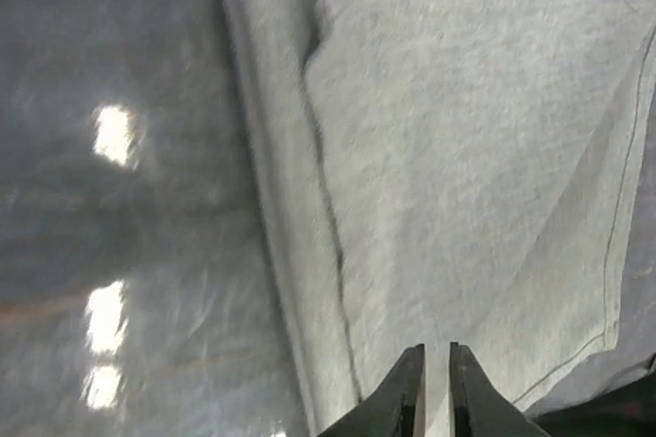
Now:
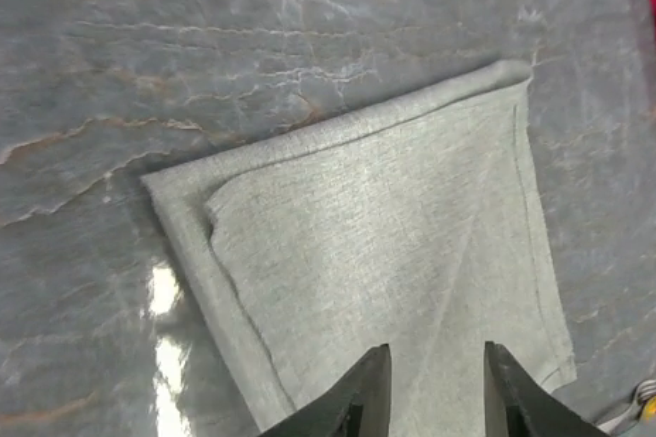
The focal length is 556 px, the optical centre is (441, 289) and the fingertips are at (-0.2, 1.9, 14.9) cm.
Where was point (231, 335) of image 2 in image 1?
[299, 226]
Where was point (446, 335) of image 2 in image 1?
[520, 273]
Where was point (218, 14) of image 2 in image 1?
out of view
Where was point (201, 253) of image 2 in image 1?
[286, 91]
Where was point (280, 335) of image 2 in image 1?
[356, 234]
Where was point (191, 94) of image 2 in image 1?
out of view
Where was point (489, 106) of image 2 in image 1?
out of view
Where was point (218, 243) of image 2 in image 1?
[316, 73]
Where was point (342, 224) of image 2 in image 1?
[457, 96]
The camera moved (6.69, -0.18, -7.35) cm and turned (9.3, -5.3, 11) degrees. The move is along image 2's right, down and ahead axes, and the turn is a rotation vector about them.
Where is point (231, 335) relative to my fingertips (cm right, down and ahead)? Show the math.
In image 1: (299, 226)
Lens distortion: small
Without the rotation = (299, 226) rotated by (-9.3, 5.3, -11) degrees = (352, 339)
Parallax in x = 352 - 231 = 121 px
Pixels from centre = 352 - 441 = -89 px
Depth = (focal length * move right - pixels from centre * move ahead) / parallax = (556 * 6.69 - (-89) * (-7.35)) / 121 = (3719.64 - 654.15) / 121 = 3065.49 / 121 = 25.3 cm
Right of the camera = (x - centre x) * depth / focal length = (231 - 441) * 25.3 / 556 = -9.6 cm
Down from the camera = (y - centre y) * depth / focal length = (335 - 289) * 25.3 / 556 = 2.1 cm
Offset = (right, down, depth) - fingertips = (-9.6, 2.1, 25.3) - (-0.2, 1.9, 14.9) = (-9.4, 0.2, 10.4) cm
Would the fingertips close on that exact spot? no
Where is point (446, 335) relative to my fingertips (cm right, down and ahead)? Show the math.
In image 1: (520, 273)
Lens distortion: small
Without the rotation = (520, 273) rotated by (-9.3, 5.3, -11) degrees = (578, 343)
Parallax in x = 578 - 446 = 132 px
Pixels from centre = 578 - 441 = 137 px
Depth = (focal length * move right - pixels from centre * move ahead) / parallax = (556 * 6.69 - 137 * (-7.35)) / 132 = (3719.64 - (-1006.95)) / 132 = 4726.59 / 132 = 35.8 cm
Right of the camera = (x - centre x) * depth / focal length = (446 - 441) * 35.8 / 556 = 0.3 cm
Down from the camera = (y - centre y) * depth / focal length = (335 - 289) * 35.8 / 556 = 3.0 cm
Offset = (right, down, depth) - fingertips = (0.3, 3.0, 35.8) - (-0.2, 1.9, 14.9) = (0.5, 1.1, 20.9) cm
Would the fingertips close on that exact spot? no
